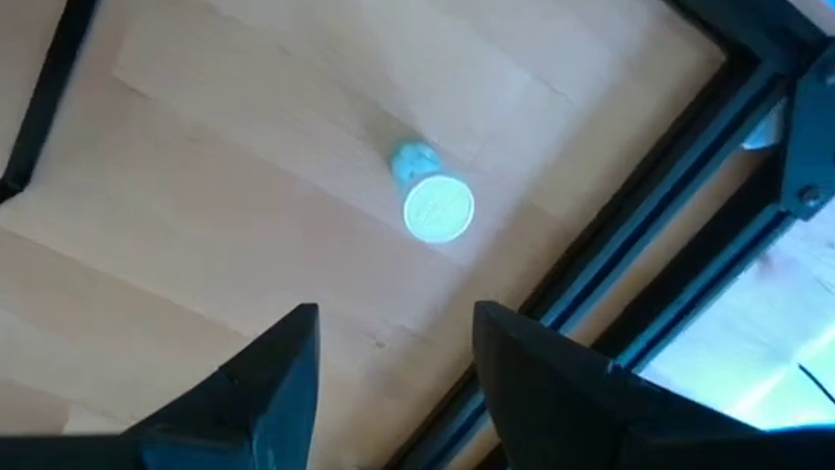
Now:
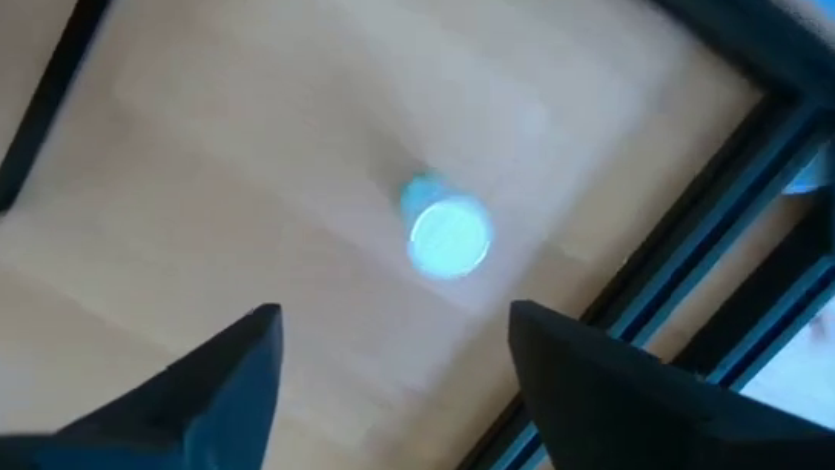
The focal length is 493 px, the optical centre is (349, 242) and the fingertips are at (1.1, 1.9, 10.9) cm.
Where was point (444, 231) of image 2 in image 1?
[434, 202]
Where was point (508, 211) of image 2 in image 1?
[492, 172]
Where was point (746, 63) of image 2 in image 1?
[714, 30]
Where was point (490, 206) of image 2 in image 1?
[475, 168]
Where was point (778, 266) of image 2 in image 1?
[734, 211]
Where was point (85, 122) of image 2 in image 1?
[89, 101]
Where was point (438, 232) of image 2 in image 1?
[429, 204]
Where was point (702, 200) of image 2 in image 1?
[667, 156]
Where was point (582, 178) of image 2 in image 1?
[559, 139]
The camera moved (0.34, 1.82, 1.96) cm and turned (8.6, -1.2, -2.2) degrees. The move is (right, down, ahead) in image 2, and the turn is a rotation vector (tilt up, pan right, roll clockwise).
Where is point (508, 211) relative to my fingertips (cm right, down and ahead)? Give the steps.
Match in image 1: (492, 172)
Lens distortion: small
Without the rotation = (492, 172) rotated by (-8.6, 1.2, 2.2) degrees = (503, 252)
Disparity in y = 252 - 211 = 41 px
Pixels from centre = 252 - 242 = 10 px
Depth = (focal length · move down - pixels from centre · move ahead) / disparity = (493 · 1.82 - 10 · 1.96) / 41 = (897.26 - 19.6) / 41 = 877.66 / 41 = 21.4 cm
Right of the camera = (x - centre x) · depth / focal length = (508 - 349) · 21.4 / 493 = 6.9 cm
Down from the camera = (y - centre y) · depth / focal length = (211 - 242) · 21.4 / 493 = -1.3 cm
Offset = (right, down, depth) - fingertips = (6.9, -1.3, 21.4) - (1.1, 1.9, 10.9) = (5.8, -3.2, 10.5) cm
Would the fingertips close on that exact spot? no
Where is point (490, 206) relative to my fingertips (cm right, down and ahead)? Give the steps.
Match in image 1: (475, 168)
Lens distortion: small
Without the rotation = (475, 168) rotated by (-8.6, 1.2, 2.2) degrees = (486, 247)
Disparity in y = 247 - 206 = 41 px
Pixels from centre = 247 - 242 = 5 px
Depth = (focal length · move down - pixels from centre · move ahead) / disparity = (493 · 1.82 - 5 · 1.96) / 41 = (897.26 - 9.8) / 41 = 887.46 / 41 = 21.6 cm
Right of the camera = (x - centre x) · depth / focal length = (490 - 349) · 21.6 / 493 = 6.2 cm
Down from the camera = (y - centre y) · depth / focal length = (206 - 242) · 21.6 / 493 = -1.6 cm
Offset = (right, down, depth) - fingertips = (6.2, -1.6, 21.6) - (1.1, 1.9, 10.9) = (5.1, -3.5, 10.7) cm
Would the fingertips close on that exact spot? no
